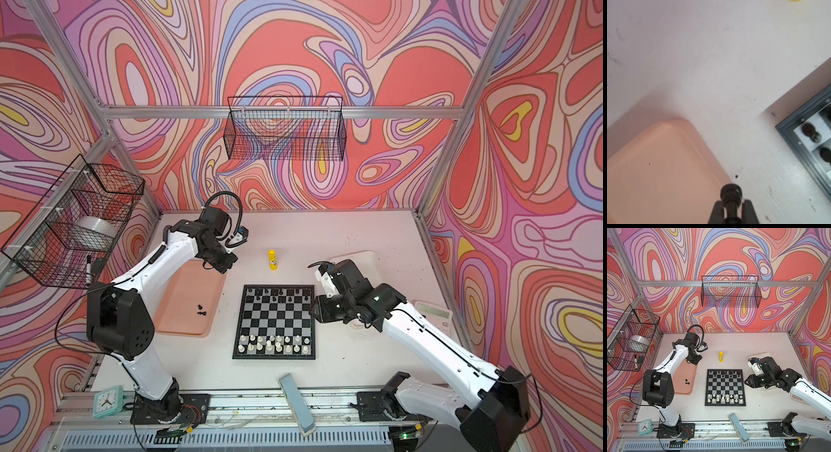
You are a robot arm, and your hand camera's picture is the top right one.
Work out how far the surface at <610, 59> is from the pink tray at <646, 203>. I need it in inches. Roughly is fine. 7
Give me the range from the camera to the pink tray at <646, 203>. I need it in inches. Roughly is fine. 10
How far is it from the surface at <819, 54> over to the surface at <643, 104> in inches? Roughly is fine. 8
The surface at <694, 98> vs the surface at <819, 54>: is the first one nearer the camera? Write 1 for yes and 0 for no. 0
Calculate the distance from the surface at <800, 9> to the surface at <694, 98>. I need it in inches. Roughly is fine. 6
Estimate the distance that separates the surface at <660, 190> and the surface at <614, 76>. I need it in inches. Roughly is fine. 6
Need the closer of the surface at <643, 104> and the surface at <800, 9> to the camera. surface at <800, 9>
Report the depth value at the surface at <610, 59>. I need it in inches. Roughly is fine. 9
